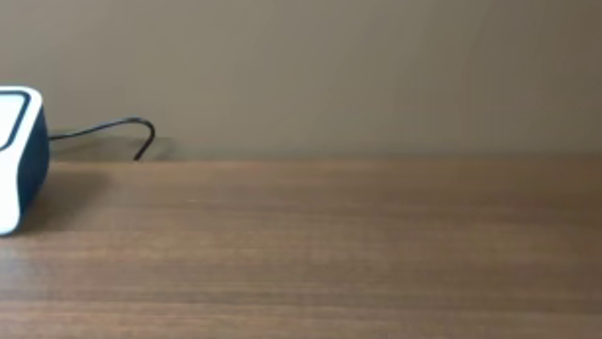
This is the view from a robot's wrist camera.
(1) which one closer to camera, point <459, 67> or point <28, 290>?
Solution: point <28, 290>
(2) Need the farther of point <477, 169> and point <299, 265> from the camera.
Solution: point <477, 169>
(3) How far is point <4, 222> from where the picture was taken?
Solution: 48.1 centimetres
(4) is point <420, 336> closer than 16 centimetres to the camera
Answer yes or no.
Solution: no
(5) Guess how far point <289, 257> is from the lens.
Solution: 46.8 centimetres
